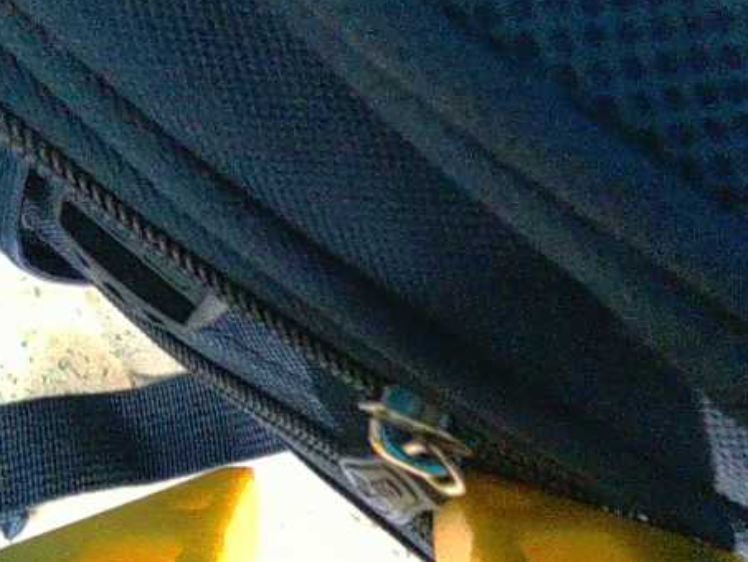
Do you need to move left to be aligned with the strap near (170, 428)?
Yes.

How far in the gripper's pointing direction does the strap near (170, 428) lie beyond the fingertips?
2.0 in.

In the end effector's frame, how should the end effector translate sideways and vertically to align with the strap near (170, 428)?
Left: 1.6 in; down: 1.2 in.

